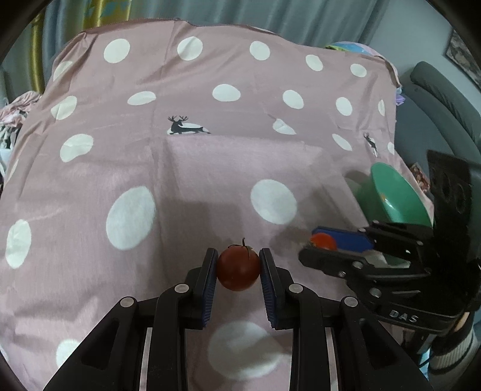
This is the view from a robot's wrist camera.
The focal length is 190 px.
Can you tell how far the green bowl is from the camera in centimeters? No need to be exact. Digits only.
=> 31
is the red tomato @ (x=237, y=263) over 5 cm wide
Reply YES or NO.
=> NO
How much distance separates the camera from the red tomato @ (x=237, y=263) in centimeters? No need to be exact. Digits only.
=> 10
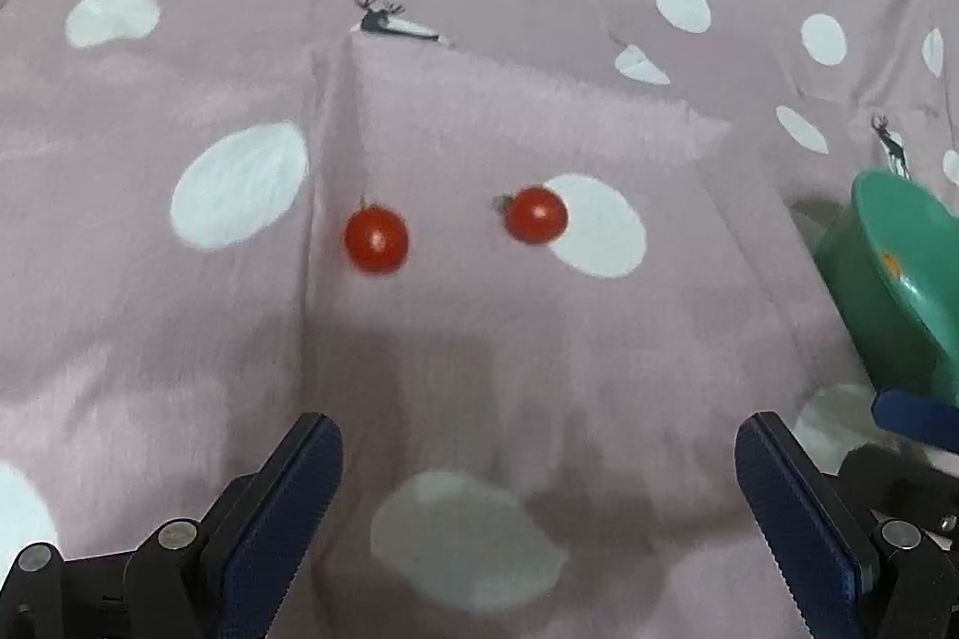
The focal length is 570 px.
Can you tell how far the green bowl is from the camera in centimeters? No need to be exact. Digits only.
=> 25
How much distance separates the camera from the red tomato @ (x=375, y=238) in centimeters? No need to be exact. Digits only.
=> 22
